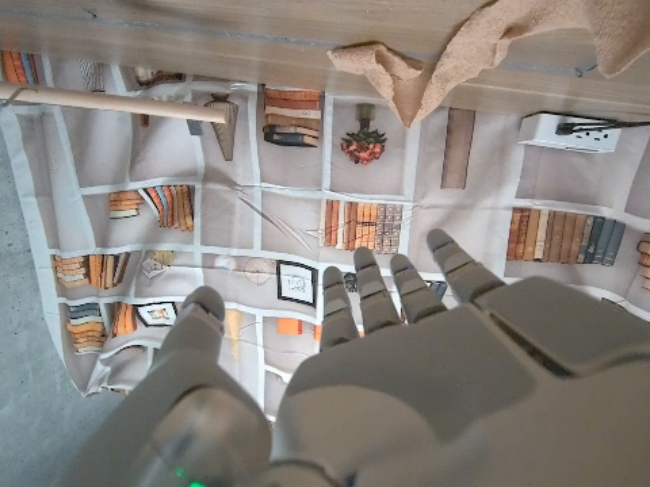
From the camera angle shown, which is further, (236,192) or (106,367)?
(106,367)

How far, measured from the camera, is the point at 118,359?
94.0cm

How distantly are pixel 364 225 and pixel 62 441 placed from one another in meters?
1.426

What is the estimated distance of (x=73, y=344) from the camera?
968 millimetres

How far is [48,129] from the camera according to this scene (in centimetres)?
80.4

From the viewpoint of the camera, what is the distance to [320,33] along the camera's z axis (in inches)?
13.89

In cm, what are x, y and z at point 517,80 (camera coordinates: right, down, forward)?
(25.7, -19.9, 39.6)

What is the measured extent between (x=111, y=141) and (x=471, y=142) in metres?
0.860

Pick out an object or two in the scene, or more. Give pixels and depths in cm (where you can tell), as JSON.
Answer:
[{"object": "hanger", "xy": [69, 99]}, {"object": "wrap", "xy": [503, 49], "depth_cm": 29.1}]

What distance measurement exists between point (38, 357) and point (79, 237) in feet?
1.641

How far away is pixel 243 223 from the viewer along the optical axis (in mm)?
745

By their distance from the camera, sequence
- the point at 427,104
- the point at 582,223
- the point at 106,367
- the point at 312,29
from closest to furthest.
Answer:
the point at 312,29
the point at 427,104
the point at 582,223
the point at 106,367

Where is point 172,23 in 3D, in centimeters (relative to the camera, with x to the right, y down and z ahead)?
(-19.7, -26.2, 40.4)

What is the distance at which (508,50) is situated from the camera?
12.42 inches

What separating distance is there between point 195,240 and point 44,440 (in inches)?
40.26

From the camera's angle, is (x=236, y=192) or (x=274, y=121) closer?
(x=274, y=121)

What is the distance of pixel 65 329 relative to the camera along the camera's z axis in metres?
0.955

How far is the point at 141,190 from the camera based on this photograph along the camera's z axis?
0.783m
